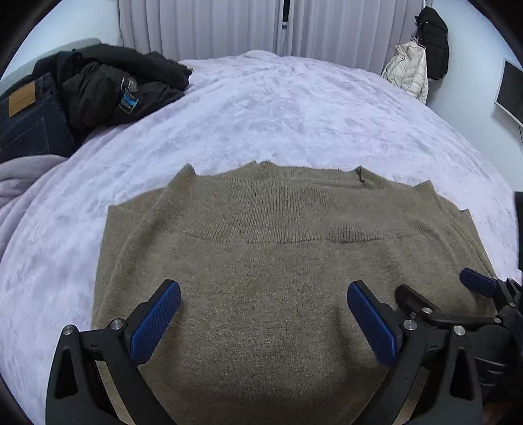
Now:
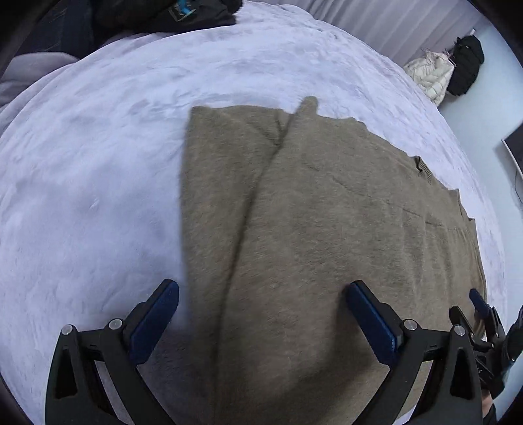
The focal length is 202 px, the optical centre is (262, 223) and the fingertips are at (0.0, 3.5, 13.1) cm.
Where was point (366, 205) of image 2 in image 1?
[219, 251]
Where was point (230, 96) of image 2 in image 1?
[144, 184]
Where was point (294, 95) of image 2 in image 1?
[200, 161]
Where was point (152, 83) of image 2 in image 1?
[103, 183]
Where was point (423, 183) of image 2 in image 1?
[357, 195]
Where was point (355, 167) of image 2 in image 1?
[223, 215]
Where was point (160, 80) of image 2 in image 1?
[108, 179]
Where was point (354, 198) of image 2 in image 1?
[209, 246]
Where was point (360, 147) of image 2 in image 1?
[243, 190]
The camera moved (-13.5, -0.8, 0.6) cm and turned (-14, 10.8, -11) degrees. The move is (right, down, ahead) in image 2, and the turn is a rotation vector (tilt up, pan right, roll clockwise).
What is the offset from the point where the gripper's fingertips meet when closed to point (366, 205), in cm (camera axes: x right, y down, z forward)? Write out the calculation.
In image 1: (219, 251)
Lens distortion: large, but it has little effect on this depth
With the camera's turn undone = (219, 251) rotated by (14, -10.8, 11) degrees = (177, 189)
Disparity in x = 177 - 366 = -189 px
Pixels from centre = 177 - 262 = -85 px
Depth = (focal length · move right - pixels from centre · move ahead) / disparity = (202 · (-13.5) - (-85) · 0.6) / (-189) = (-2727 - (-51)) / (-189) = -2676 / (-189) = 14.2 cm
Right of the camera ≈ 8.0 cm
Down from the camera ≈ -1.4 cm
From the fingertips = (right, down, depth) - fingertips = (8.0, -1.4, 14.2) - (0.0, 3.5, 13.1) = (8.0, -4.9, 1.1) cm
If I closed now, would that point be between the fingertips? no
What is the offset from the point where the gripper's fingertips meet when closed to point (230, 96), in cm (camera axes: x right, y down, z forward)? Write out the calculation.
In image 1: (144, 184)
Lens distortion: too large to triangulate
Depth by eye ≈ 16.2 cm
Right of the camera ≈ -3.1 cm
Down from the camera ≈ -11.9 cm
From the fingertips = (right, down, depth) - fingertips = (-3.1, -11.9, 16.2) - (0.0, 3.5, 13.1) = (-3.1, -15.4, 3.1) cm
If I closed now, would that point be between the fingertips? no
